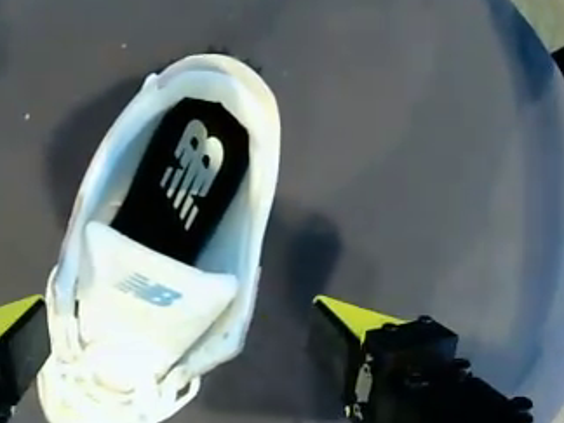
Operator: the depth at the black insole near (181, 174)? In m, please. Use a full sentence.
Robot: The black insole near (181, 174) sits 0.206m from the camera.
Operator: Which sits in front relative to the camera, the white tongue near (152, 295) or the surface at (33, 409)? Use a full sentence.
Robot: Checking the white tongue near (152, 295) against the surface at (33, 409), the one with less depth is the white tongue near (152, 295).
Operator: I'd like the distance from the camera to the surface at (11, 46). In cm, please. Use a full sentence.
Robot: Looking through the camera, the surface at (11, 46) is about 19.4cm away.
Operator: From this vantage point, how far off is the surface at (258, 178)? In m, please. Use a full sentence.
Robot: From the lens, the surface at (258, 178) is about 0.170m away.
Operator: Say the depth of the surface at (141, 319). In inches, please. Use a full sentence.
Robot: The camera sees the surface at (141, 319) at a depth of 5.8in.
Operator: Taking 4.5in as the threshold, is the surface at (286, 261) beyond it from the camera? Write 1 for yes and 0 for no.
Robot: 1
